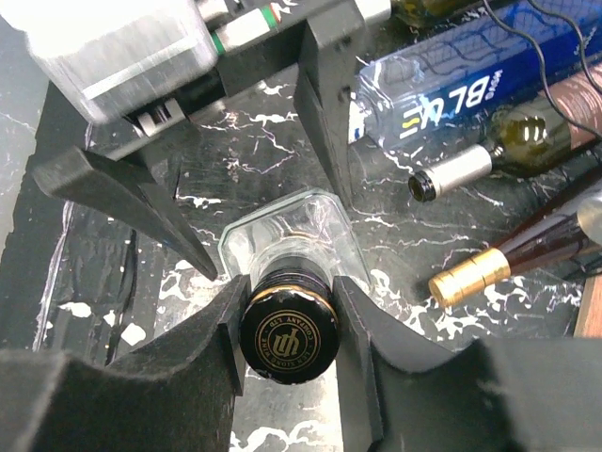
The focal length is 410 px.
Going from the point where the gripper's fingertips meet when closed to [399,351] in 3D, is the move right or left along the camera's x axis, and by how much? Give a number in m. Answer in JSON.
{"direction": "right", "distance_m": 0.021}

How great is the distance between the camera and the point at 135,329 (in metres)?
0.38

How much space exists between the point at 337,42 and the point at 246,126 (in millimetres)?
271

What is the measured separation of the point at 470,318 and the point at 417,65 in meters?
0.24

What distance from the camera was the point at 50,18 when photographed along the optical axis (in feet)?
0.31

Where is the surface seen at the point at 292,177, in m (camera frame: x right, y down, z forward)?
(-0.009, -0.049, 0.413)

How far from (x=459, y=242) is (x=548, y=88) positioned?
15.3cm

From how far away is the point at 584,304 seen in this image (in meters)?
0.38

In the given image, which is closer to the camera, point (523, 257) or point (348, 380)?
point (348, 380)

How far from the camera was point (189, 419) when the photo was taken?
0.06 m

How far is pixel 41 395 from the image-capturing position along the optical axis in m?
0.03

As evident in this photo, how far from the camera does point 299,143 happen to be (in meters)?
0.42

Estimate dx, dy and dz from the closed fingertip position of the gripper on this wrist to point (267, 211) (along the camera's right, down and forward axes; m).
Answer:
(-0.013, -0.027, 0.046)

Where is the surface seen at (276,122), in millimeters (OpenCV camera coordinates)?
(-26, -108, 427)

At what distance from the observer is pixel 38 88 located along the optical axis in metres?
0.43

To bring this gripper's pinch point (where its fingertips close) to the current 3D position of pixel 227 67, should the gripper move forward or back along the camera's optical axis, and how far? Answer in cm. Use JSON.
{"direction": "forward", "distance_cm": 2.1}

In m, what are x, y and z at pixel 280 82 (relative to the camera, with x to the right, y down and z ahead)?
(-0.022, -0.154, 0.438)

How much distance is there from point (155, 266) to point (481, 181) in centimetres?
33.7

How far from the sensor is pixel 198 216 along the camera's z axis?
1.319 feet

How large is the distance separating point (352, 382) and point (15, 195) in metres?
0.43

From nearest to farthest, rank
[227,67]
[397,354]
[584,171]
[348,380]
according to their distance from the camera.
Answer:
[397,354]
[348,380]
[227,67]
[584,171]

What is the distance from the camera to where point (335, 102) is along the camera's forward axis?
0.20 metres

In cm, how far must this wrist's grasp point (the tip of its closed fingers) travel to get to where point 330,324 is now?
3.7

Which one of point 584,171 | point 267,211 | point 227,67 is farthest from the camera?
point 584,171

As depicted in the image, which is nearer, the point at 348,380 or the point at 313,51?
the point at 348,380

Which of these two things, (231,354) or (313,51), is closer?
(231,354)

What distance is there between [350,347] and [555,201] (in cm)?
34.5
